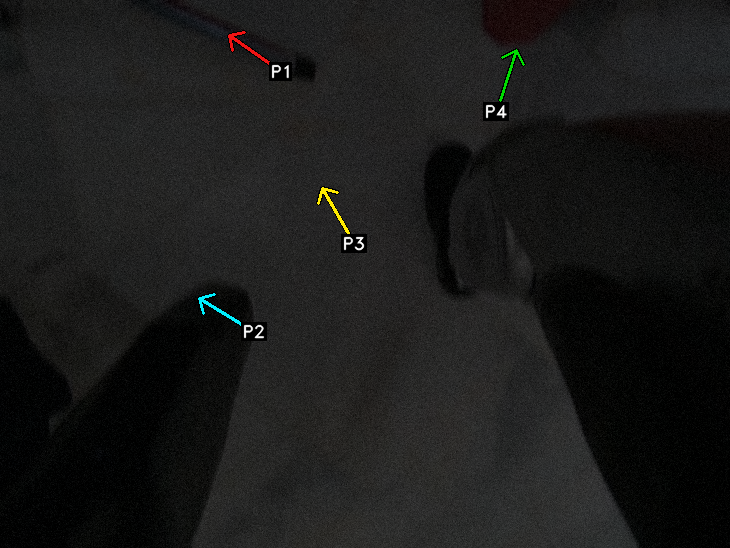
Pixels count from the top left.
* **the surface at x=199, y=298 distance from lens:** 8 cm.
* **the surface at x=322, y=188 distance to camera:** 58 cm.
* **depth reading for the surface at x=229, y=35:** 45 cm.
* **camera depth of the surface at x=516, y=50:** 55 cm.
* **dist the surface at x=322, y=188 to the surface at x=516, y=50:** 28 cm.
